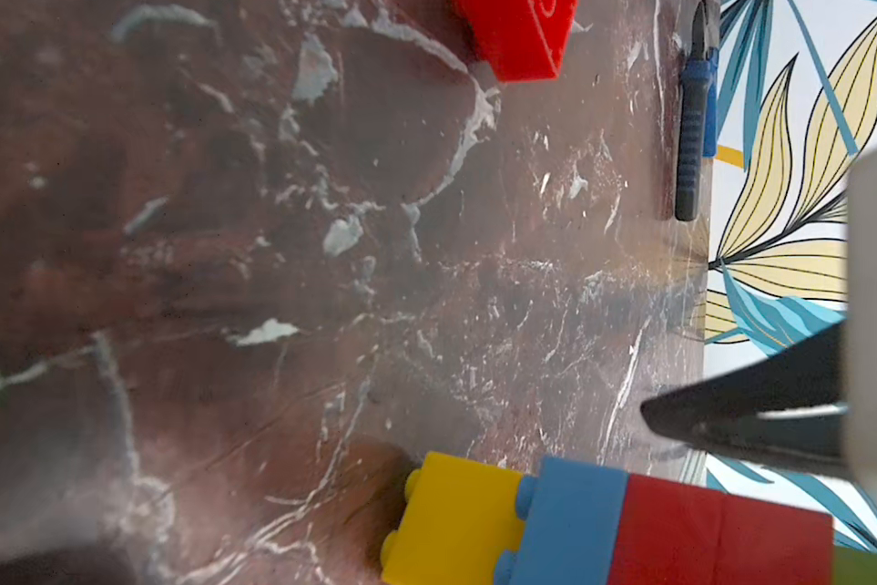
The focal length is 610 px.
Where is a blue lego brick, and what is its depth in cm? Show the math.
Pixel: (549, 580)
Edges: (523, 538), (612, 557)
Apparent size = √((612 - 523)² + (557 - 538)²) = 91 px
Real size ≈ 1.8 cm
Distance = focal length · real size / apparent size = 610 · 1.8 / 91 = 12.1 cm
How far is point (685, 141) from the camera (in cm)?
46.7
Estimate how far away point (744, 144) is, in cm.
70.2
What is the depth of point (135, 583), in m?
0.097
